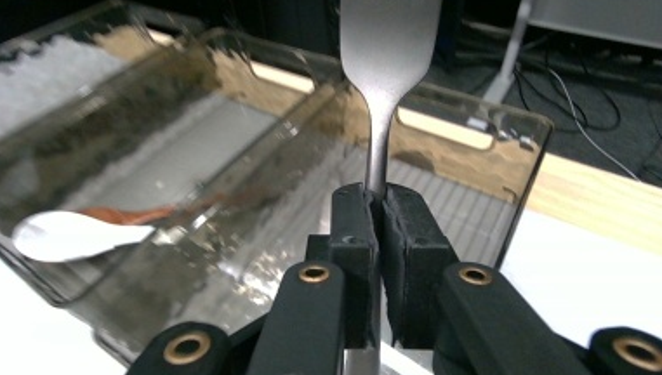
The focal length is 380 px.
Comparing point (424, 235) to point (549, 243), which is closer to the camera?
point (424, 235)

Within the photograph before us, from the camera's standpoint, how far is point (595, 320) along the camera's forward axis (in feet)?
0.774

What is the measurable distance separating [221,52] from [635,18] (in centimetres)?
148.0

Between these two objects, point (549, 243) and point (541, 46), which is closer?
point (549, 243)

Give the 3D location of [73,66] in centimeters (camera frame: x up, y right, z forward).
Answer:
(14.2, -30.3, 44.4)

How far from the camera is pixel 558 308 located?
0.797 feet

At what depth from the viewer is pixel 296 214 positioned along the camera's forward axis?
1.002 feet

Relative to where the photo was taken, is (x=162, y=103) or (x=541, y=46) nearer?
(x=162, y=103)

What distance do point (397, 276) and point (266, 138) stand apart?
0.653ft

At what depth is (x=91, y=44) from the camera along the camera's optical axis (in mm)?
452

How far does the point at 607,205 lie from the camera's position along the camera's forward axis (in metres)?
0.311

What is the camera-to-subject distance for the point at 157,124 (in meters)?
0.383

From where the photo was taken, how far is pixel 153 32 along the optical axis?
18.11 inches

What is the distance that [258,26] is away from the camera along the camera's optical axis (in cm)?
148.9

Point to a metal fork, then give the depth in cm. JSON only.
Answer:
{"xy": [393, 37], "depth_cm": 9.6}

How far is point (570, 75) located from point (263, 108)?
1.591 m

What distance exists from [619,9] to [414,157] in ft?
4.597

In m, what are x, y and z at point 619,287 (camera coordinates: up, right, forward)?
(-0.067, 0.192, 0.248)
